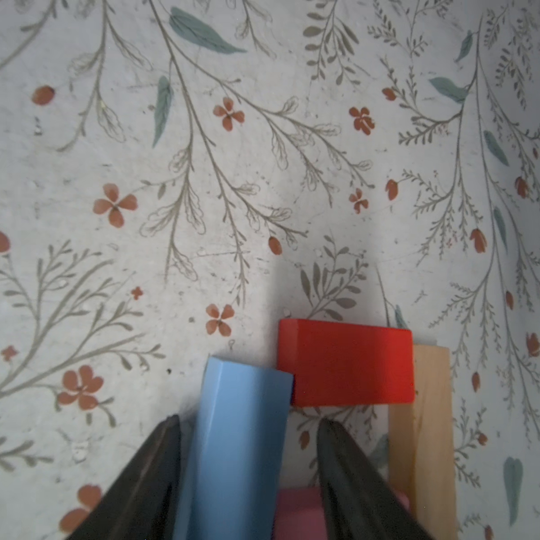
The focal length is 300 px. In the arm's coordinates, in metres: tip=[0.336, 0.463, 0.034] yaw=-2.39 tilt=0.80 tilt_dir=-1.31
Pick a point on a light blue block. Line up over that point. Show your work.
Light blue block: pixel (240, 420)
Spot straight below the gripper: (250, 434)
Error right in the image ~ -0.003 m
Error up in the image ~ 0.004 m
Image right, in the arm's axes = (cos(yaw), sin(yaw)) = (cos(-2.39), sin(-2.39)) = (-0.731, -0.683)
Image up, in the arm's axes = (-sin(yaw), cos(yaw)) = (0.683, -0.731)
Move = error right * image right + error up * image up = -0.003 * (-0.731, -0.683) + 0.004 * (0.683, -0.731) = (0.005, -0.001) m
Target = tip + move = (0.336, 0.463) + (0.005, -0.001) = (0.341, 0.462) m
Length of the move = sqrt(0.005**2 + (-0.001)**2) = 0.005 m
Lined up before the move (within 0.02 m)? 0.005 < 0.02, so yes
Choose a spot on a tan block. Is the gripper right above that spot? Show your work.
Tan block: pixel (428, 420)
Spot straight below the gripper: (250, 434)
Error right in the image ~ 0.085 m
Error up in the image ~ -0.004 m
Image right, in the arm's axes = (cos(yaw), sin(yaw)) = (cos(-2.39), sin(-2.39)) = (-0.731, -0.683)
Image up, in the arm's axes = (-sin(yaw), cos(yaw)) = (0.683, -0.731)
Move = error right * image right + error up * image up = 0.085 * (-0.731, -0.683) + (-0.004) * (0.683, -0.731) = (-0.065, -0.055) m
Target = tip + move = (0.336, 0.463) + (-0.065, -0.055) = (0.271, 0.408) m
Length of the move = sqrt((-0.065)**2 + (-0.055)**2) = 0.085 m
Lined up (within 0.02 m)? 0.085 >= 0.02, so no
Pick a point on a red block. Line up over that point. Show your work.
Red block: pixel (346, 366)
Spot straight below the gripper: (250, 434)
Error right in the image ~ 0.040 m
Error up in the image ~ 0.018 m
Image right, in the arm's axes = (cos(yaw), sin(yaw)) = (cos(-2.39), sin(-2.39)) = (-0.731, -0.683)
Image up, in the arm's axes = (-sin(yaw), cos(yaw)) = (0.683, -0.731)
Move = error right * image right + error up * image up = 0.040 * (-0.731, -0.683) + 0.018 * (0.683, -0.731) = (-0.017, -0.040) m
Target = tip + move = (0.336, 0.463) + (-0.017, -0.040) = (0.319, 0.423) m
Length of the move = sqrt((-0.017)**2 + (-0.040)**2) = 0.043 m
Lined up before the move (within 0.02 m)? 0.043 >= 0.02, so no
